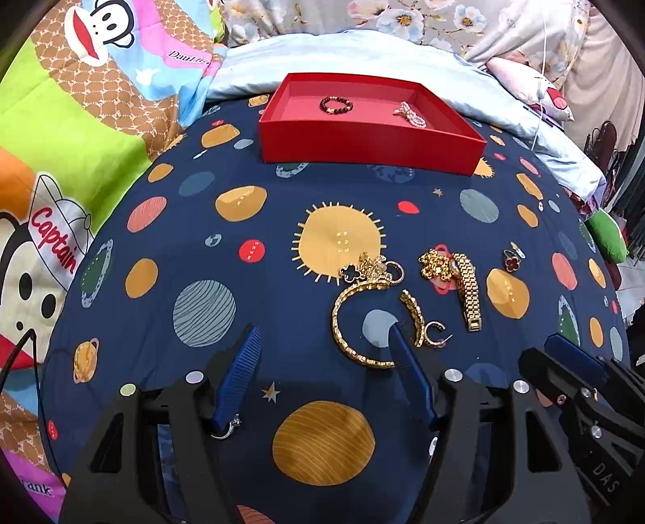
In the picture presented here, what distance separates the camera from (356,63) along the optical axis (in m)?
0.454

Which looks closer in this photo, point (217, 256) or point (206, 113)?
point (217, 256)

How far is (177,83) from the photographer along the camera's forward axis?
29.6 cm

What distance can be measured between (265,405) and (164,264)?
131 mm

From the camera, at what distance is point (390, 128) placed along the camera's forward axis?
0.204m

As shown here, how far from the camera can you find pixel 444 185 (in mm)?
231

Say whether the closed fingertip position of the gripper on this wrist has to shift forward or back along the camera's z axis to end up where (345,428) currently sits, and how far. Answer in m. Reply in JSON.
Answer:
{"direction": "back", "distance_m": 0.018}

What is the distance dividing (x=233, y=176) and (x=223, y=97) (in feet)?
0.917

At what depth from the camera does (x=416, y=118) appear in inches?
12.45

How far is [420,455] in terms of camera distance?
0.331ft

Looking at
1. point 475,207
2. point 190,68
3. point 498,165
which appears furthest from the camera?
point 190,68

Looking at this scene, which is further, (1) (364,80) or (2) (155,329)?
(1) (364,80)

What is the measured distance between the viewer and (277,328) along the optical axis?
14.6cm

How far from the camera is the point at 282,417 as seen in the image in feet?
0.377

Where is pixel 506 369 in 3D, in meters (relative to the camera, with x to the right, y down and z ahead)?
(0.129, 0.076, 0.126)

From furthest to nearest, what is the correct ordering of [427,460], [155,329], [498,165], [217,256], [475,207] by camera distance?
[498,165] > [475,207] > [217,256] > [155,329] > [427,460]

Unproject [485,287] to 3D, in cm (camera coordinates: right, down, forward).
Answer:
(12.8, 2.1, 16.4)

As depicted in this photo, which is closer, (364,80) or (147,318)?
(147,318)

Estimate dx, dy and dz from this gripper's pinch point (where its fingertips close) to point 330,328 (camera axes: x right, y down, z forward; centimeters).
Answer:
(0.5, 0.6, 1.6)

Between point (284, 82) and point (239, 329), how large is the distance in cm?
35.4

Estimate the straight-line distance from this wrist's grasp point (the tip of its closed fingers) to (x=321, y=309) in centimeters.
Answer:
2.4

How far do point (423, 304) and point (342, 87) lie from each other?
391 mm

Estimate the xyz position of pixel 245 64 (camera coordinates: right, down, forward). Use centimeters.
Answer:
(-18.4, -46.9, 43.0)

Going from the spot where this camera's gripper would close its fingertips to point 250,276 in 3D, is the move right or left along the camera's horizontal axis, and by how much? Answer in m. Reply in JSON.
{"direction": "left", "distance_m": 0.049}

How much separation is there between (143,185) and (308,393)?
0.941 feet

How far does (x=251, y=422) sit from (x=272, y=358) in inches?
1.62

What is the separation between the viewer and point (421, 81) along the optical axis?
40.2cm
